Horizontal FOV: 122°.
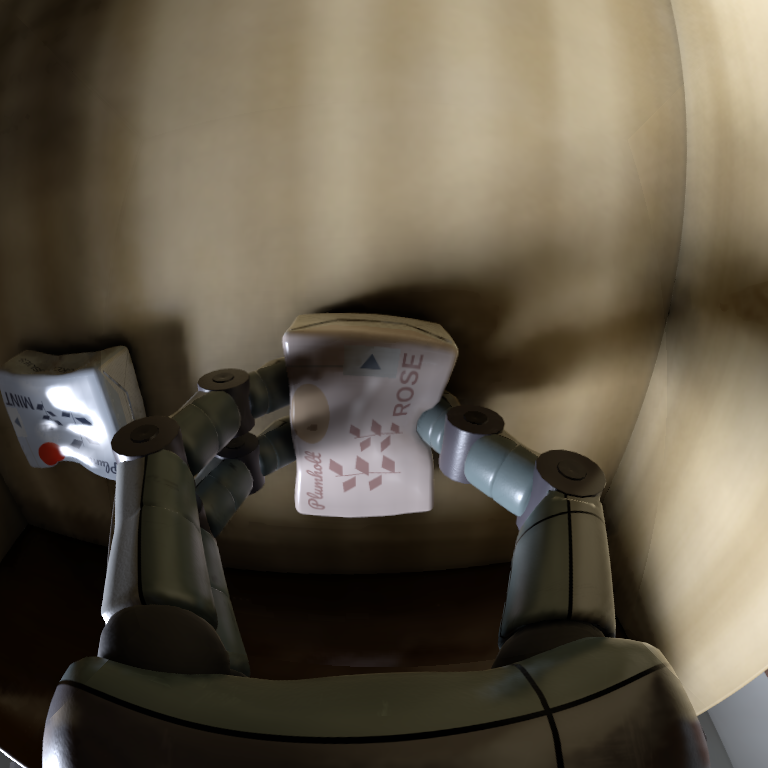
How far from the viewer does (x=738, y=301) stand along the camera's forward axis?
8.7cm

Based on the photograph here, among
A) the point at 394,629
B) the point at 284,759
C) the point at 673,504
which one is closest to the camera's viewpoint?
the point at 284,759

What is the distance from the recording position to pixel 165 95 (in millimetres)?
79

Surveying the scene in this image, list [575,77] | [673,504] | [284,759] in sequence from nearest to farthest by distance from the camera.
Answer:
[284,759] → [575,77] → [673,504]

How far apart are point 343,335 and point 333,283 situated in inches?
1.03

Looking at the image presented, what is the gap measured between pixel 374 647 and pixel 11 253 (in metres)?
0.249

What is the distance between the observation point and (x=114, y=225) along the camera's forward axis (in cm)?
9.7

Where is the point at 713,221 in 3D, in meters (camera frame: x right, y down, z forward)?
(0.134, -0.066, 0.092)

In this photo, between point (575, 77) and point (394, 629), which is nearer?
point (575, 77)

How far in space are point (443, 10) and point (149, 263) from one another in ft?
0.450

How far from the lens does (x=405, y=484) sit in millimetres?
123

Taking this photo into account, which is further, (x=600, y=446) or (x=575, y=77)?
(x=600, y=446)

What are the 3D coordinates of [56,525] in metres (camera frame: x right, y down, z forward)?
(-0.220, 0.095, 0.158)

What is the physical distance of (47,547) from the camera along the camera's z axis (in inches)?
5.84

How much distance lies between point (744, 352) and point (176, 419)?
0.185m

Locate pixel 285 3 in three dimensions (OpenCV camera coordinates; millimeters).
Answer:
(-33, -128, 69)

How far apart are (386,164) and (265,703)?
0.126 metres

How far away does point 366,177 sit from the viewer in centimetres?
10.1

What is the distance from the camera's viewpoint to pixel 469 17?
7.5cm

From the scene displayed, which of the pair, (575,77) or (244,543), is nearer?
(575,77)

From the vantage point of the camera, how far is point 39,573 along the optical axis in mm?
129

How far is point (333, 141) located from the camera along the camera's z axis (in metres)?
0.095

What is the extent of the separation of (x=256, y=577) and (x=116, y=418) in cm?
11.8
